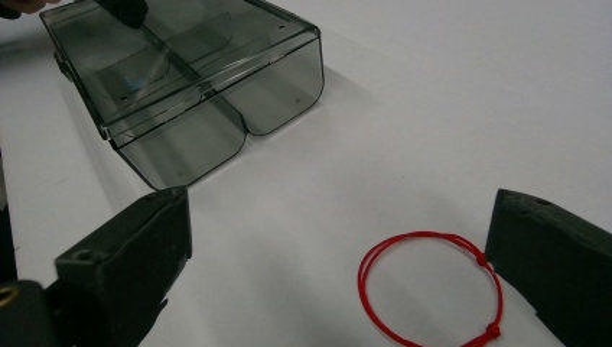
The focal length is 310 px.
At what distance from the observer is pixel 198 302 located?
0.458 feet

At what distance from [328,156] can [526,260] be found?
12.1cm

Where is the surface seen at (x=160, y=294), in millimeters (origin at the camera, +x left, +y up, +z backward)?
(34, -29, -74)

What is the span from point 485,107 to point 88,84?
0.777 ft

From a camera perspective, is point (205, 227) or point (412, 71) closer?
point (205, 227)

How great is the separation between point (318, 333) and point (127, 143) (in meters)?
0.12

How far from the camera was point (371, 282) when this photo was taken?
0.14m

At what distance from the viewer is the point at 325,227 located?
6.07 inches

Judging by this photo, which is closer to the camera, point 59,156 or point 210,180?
point 210,180

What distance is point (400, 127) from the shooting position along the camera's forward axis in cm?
18.9

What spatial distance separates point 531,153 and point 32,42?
478 mm

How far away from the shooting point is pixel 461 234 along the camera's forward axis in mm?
142

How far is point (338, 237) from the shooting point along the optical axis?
0.15m

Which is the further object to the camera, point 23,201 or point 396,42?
point 396,42

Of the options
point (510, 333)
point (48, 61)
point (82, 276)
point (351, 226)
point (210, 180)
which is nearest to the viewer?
point (82, 276)

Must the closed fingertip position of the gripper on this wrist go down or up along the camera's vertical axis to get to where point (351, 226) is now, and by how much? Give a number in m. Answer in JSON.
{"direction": "down", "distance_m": 0.019}

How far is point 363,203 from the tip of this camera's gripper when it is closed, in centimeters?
5.2

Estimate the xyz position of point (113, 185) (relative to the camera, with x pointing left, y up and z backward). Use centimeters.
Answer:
(11.8, -0.8, -19.1)

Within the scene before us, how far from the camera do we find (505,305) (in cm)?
12.2

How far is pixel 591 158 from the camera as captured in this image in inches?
6.23

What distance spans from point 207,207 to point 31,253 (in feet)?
0.32

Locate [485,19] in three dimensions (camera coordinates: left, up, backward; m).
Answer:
(-0.146, 0.125, -0.253)

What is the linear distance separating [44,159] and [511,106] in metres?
0.31

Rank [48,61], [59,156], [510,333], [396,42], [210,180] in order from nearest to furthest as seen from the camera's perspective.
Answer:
1. [510,333]
2. [210,180]
3. [59,156]
4. [396,42]
5. [48,61]

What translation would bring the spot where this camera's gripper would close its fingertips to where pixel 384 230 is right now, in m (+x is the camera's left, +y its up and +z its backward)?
(-0.029, -0.021, -0.036)

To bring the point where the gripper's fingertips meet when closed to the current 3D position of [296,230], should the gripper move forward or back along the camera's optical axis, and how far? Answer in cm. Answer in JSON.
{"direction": "forward", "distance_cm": 4.3}

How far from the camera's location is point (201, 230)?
163 millimetres
